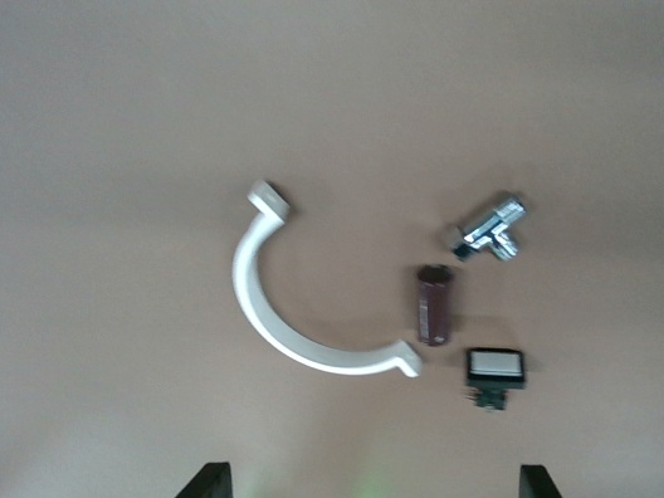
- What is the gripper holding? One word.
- Nothing
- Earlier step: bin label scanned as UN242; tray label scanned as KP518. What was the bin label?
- The bin label was UN242.
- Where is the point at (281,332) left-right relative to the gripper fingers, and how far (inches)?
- Left: 3.9 inches.
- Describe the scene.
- Four objects lie on a plain beige-grey surface: a white curved piece, a shiny metal T-shaped fitting, a dark reddish-brown cylinder, and a small dark part with a pale rectangular face. The tips of two dark gripper fingers show at the bottom edge.
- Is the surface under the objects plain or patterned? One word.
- Plain
